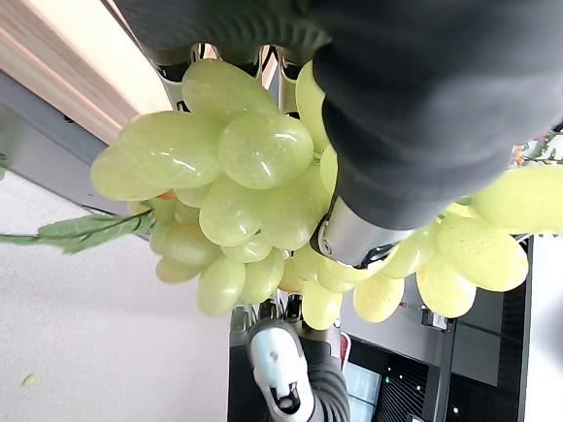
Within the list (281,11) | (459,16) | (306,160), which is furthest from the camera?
(306,160)

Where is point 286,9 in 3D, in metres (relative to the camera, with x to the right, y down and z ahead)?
(0.001, -0.041, 0.064)

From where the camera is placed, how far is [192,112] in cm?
10.6

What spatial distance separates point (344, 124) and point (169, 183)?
0.06 m

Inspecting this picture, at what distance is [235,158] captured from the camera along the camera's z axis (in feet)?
0.29

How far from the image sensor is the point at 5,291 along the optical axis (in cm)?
61.4

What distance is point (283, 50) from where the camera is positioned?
0.351 ft

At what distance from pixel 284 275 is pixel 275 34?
99 millimetres

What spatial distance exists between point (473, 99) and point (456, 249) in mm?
79

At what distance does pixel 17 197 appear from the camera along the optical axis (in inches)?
23.69

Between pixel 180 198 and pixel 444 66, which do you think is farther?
pixel 180 198

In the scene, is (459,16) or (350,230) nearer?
(459,16)

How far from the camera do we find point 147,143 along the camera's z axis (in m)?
0.10

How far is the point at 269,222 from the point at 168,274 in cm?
6.7

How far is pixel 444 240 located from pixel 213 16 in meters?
0.10

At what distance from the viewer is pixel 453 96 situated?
4.9 cm

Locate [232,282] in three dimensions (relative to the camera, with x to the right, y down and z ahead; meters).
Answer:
(-0.021, 0.032, 0.132)

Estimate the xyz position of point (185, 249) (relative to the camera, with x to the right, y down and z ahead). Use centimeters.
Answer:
(-4.1, 1.7, 13.2)

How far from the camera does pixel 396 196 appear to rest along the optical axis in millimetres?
67

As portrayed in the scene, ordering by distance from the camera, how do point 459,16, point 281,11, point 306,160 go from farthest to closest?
point 306,160
point 281,11
point 459,16

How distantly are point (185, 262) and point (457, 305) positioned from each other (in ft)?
0.38

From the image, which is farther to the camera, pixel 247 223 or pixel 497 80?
pixel 247 223

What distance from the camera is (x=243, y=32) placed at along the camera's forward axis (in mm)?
79
